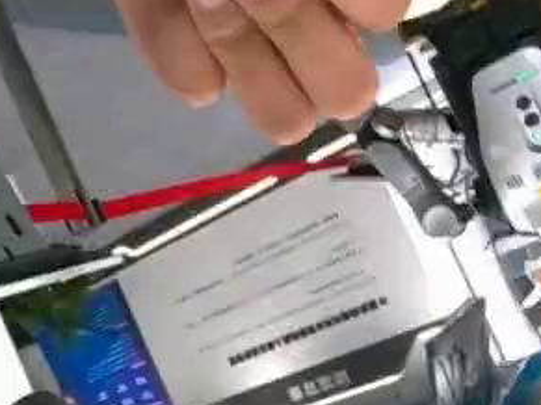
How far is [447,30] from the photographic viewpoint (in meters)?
1.965

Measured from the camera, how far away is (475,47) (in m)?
1.928

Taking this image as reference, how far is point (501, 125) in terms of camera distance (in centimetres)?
188.0

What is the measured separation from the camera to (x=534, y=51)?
184.3 cm
